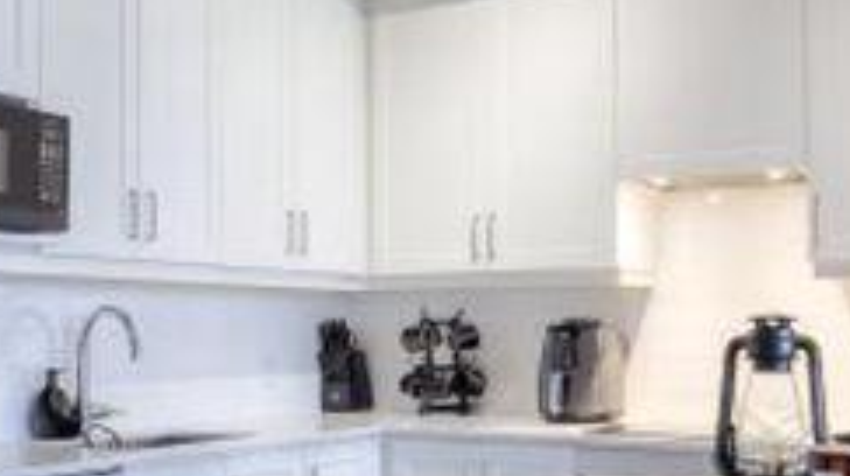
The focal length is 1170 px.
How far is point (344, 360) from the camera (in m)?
4.439
